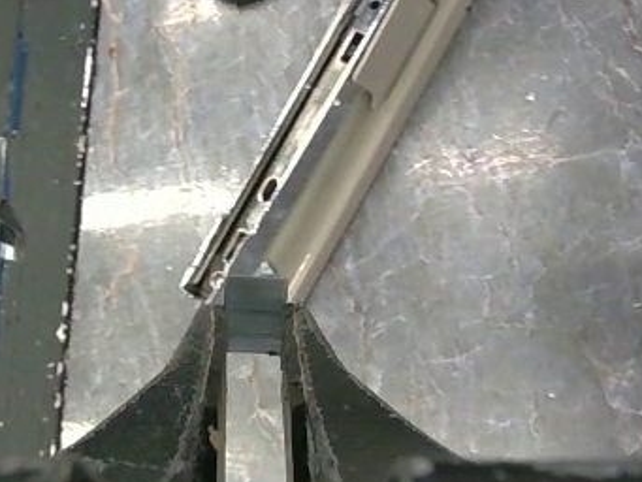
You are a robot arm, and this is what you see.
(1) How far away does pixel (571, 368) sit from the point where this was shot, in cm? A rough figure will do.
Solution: Approximately 22 centimetres.
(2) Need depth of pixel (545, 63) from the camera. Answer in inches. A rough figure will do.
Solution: It's 9 inches away.
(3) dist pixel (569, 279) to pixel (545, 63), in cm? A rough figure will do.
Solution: Approximately 7 centimetres.
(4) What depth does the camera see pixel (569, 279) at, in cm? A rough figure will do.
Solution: It's 22 centimetres away.
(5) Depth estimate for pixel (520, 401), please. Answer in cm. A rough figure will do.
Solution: Estimated at 23 centimetres.
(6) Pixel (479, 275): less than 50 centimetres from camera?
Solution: Yes.
